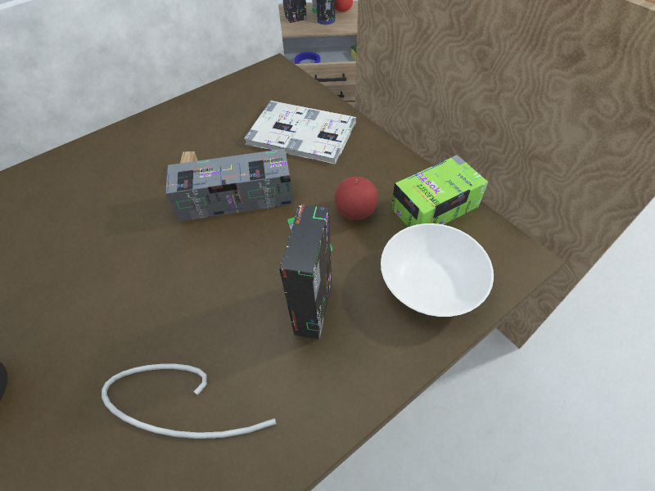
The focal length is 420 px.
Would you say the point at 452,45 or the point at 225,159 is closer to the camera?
the point at 225,159

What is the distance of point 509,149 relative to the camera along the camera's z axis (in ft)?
3.100

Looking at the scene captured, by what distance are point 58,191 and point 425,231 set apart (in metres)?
0.657

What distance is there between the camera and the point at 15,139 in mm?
782

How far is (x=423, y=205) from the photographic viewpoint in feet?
2.088

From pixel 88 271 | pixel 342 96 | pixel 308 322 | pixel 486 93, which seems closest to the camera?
pixel 308 322

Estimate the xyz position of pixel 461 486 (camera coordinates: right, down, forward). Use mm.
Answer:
(352, 634, 1097)

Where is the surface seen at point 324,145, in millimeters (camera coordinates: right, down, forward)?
(-5, -191, 794)

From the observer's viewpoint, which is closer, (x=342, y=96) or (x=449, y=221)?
(x=449, y=221)

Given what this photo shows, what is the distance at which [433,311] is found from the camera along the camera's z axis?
58.0 centimetres

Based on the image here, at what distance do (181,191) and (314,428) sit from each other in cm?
40.4

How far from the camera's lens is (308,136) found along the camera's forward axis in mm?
811

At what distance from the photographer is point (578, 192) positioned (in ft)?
2.827

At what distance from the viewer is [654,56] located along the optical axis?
25.10 inches

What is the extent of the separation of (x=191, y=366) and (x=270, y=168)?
1.068 feet

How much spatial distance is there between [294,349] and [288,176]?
27.4 centimetres

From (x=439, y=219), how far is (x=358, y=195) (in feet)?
0.450

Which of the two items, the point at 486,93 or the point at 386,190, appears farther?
the point at 486,93

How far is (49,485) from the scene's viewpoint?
0.483 m

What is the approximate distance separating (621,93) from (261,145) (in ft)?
2.080

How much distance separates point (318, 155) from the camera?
2.569ft

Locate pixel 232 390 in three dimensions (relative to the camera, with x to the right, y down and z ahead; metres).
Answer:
(-0.122, 0.188, 0.541)

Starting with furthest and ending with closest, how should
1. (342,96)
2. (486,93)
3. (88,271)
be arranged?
(342,96), (486,93), (88,271)
